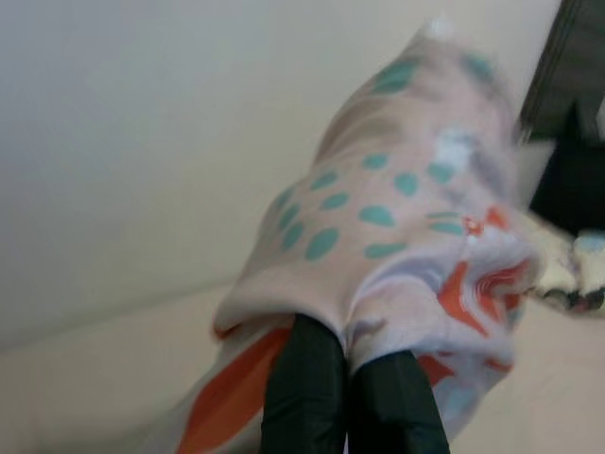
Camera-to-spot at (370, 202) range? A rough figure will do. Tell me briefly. 0.13 meters, roughly.
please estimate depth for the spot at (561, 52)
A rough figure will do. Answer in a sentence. The camera is 1.22 meters from the spot at (561, 52).
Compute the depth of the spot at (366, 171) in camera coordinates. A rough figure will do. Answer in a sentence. The depth is 0.15 meters.
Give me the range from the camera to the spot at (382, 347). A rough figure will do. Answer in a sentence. It's roughly 0.07 meters from the lens.
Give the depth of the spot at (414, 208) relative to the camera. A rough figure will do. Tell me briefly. Depth: 0.13 meters.
